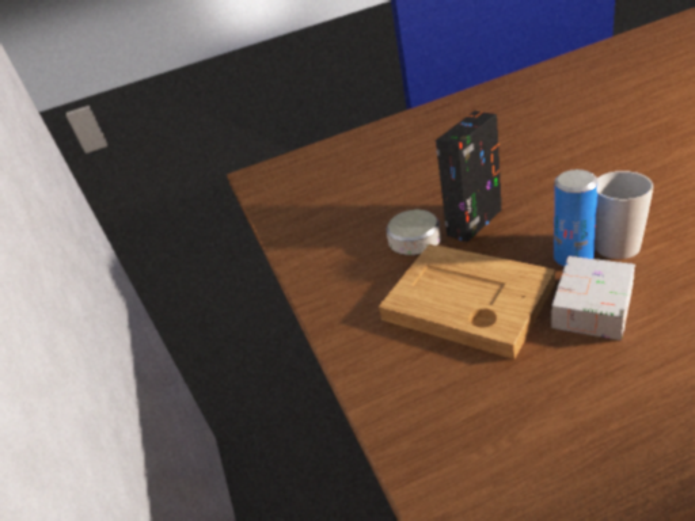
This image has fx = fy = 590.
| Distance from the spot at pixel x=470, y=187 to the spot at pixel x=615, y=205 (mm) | 205 |
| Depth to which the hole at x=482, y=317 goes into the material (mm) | 14 |
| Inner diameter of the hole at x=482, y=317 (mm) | 36 |
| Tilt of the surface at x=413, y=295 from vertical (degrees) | 89 |
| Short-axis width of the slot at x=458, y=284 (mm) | 48 |
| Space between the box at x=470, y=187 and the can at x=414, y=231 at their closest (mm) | 9 |
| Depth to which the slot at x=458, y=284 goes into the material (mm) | 4 |
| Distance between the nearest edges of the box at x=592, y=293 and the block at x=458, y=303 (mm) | 14 |
